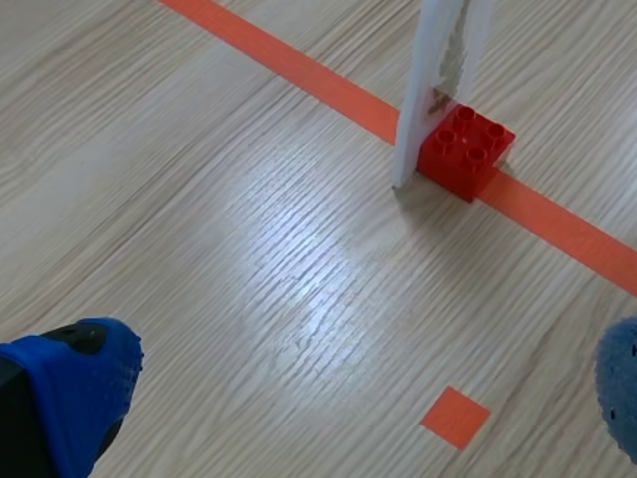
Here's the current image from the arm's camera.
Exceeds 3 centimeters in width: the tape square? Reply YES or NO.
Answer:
NO
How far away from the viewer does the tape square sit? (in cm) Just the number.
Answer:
22.7
